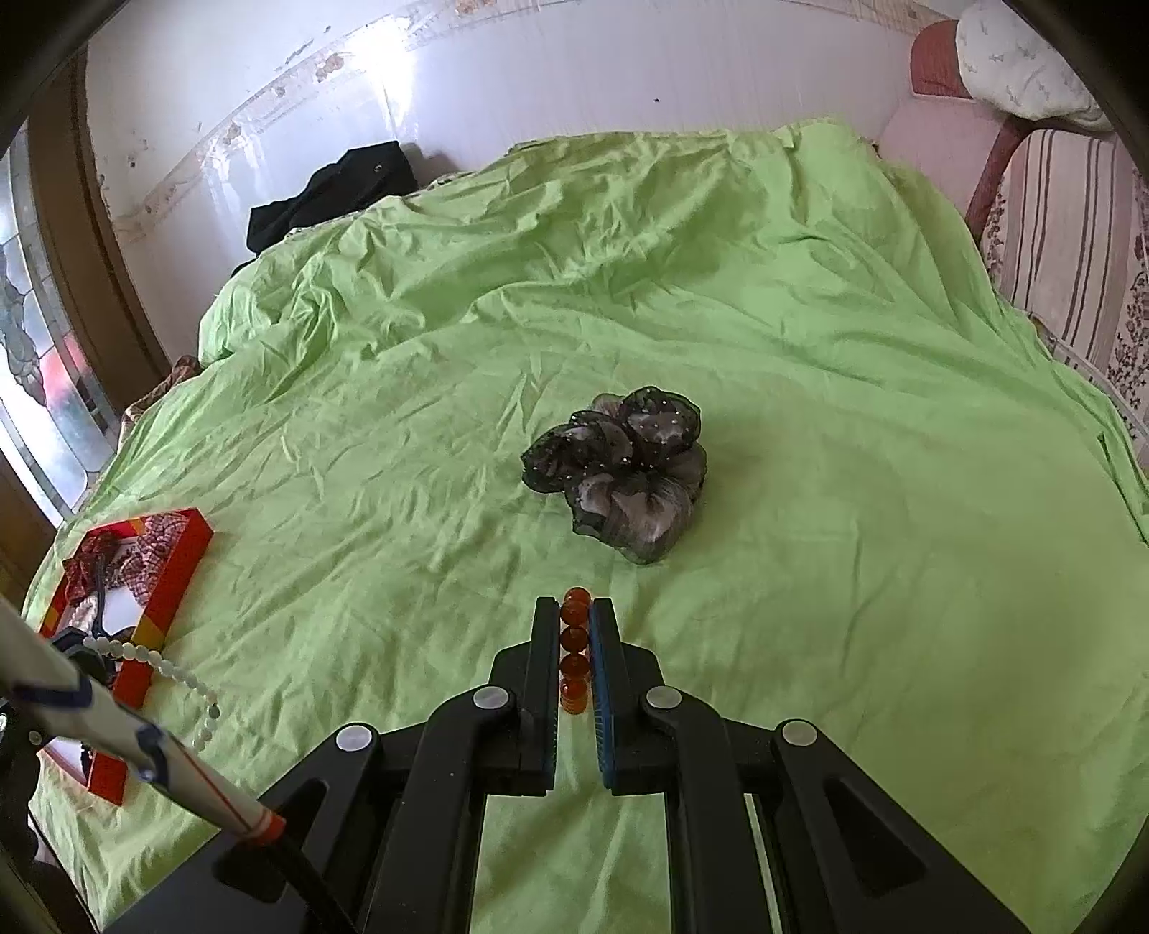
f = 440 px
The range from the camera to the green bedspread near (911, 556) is 16.8 cm.
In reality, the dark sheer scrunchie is 8.6 cm wide.
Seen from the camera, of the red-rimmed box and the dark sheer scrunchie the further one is the red-rimmed box.
